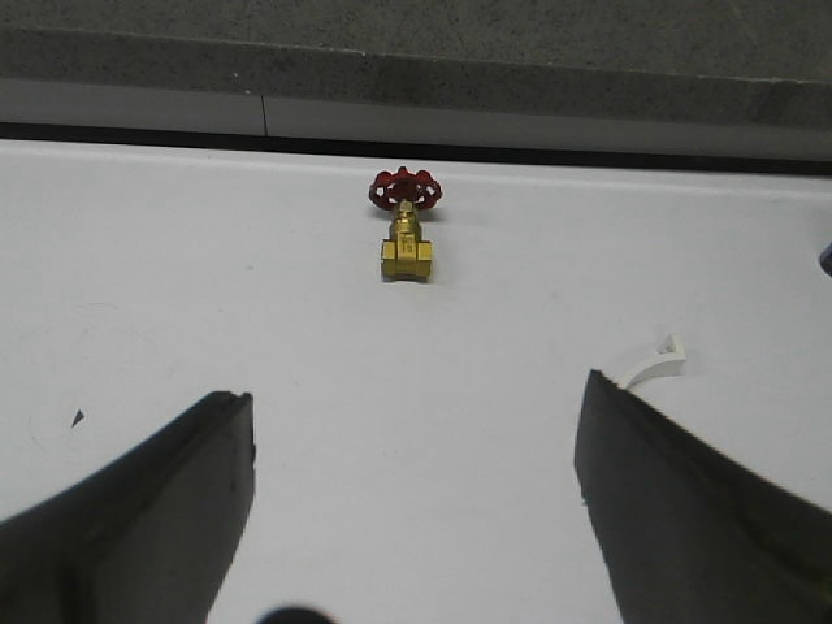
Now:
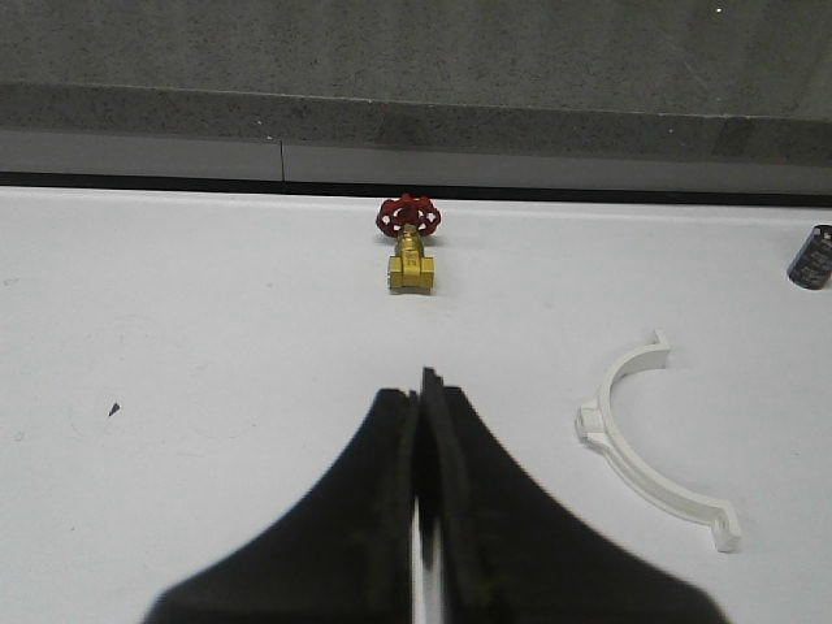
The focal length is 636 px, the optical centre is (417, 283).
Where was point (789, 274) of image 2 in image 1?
[822, 263]
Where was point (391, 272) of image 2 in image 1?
[384, 258]
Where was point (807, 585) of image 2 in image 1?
out of view
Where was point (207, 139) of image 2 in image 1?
[177, 90]
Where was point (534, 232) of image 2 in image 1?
[545, 204]
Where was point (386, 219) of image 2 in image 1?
[381, 191]
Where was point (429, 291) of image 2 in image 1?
[426, 279]
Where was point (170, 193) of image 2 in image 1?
[139, 148]
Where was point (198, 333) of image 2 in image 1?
[168, 327]
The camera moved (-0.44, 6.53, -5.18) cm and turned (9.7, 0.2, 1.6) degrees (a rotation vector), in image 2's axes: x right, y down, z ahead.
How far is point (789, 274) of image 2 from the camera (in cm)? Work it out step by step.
In image 1: (822, 263)
Lens distortion: small
Without the rotation = (822, 263) rotated by (-9.7, -0.2, -1.6) degrees = (823, 360)
Disparity in y = 360 − 274 = 86 px
Pixels from centre = 360 − 283 = 77 px
Depth = (focal length × move down − pixels from centre × move ahead) / disparity = (636 × 6.53 − 77 × (-5.18)) / 86 = (4153.08 − (-398.86)) / 86 = 4551.94 / 86 = 52.9 cm
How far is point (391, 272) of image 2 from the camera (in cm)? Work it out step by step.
In image 1: (384, 258)
Lens distortion: small
Without the rotation = (384, 258) rotated by (-9.7, -0.2, -1.6) degrees = (382, 367)
Disparity in y = 367 − 272 = 95 px
Pixels from centre = 367 − 283 = 84 px
Depth = (focal length × move down − pixels from centre × move ahead) / disparity = (636 × 6.53 − 84 × (-5.18)) / 95 = (4153.08 − (-435.12)) / 95 = 4588.2 / 95 = 48.3 cm
